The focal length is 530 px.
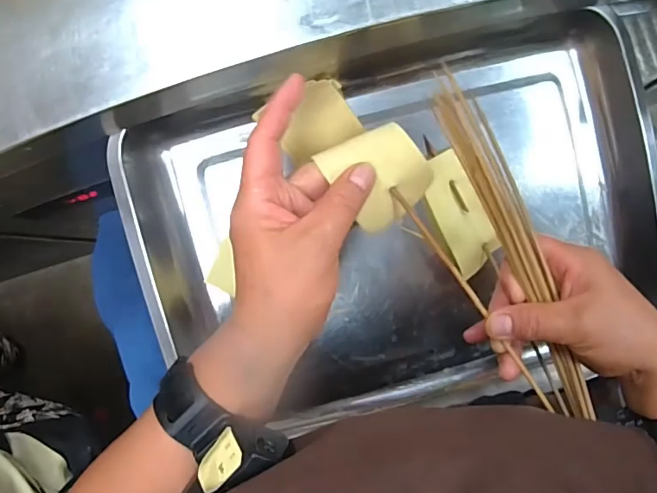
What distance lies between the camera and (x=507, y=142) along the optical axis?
15.18 inches

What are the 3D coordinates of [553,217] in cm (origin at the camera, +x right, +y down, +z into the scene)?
(17.8, -2.1, 39.3)

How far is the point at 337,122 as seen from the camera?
37.6 cm

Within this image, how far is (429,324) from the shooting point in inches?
16.16

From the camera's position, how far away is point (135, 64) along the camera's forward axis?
296 mm

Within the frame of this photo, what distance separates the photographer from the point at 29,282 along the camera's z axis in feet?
3.473

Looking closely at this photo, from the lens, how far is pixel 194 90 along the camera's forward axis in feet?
1.276

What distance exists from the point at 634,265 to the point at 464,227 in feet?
0.501

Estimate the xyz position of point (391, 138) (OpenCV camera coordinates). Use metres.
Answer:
(0.037, -0.062, 0.301)

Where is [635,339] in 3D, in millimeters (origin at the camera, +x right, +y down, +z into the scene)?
(177, 56, 267)

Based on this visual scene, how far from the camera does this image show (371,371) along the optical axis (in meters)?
0.417

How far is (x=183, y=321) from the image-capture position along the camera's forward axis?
15.07 inches

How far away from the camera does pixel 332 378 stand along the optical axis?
1.367ft

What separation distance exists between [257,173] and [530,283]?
17.3 cm
